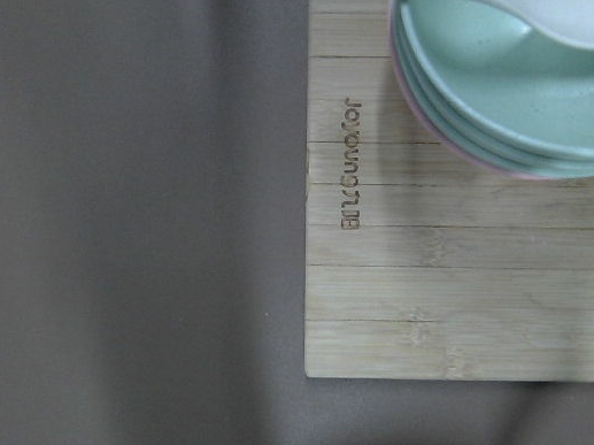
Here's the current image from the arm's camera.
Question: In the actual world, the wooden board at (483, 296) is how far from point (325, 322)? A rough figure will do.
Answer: about 9 cm

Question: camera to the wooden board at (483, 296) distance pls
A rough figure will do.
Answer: about 29 cm

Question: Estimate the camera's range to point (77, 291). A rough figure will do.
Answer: about 32 cm

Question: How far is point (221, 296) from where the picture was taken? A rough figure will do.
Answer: about 31 cm

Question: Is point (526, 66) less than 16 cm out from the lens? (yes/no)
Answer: no

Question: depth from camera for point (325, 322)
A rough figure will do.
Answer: about 30 cm

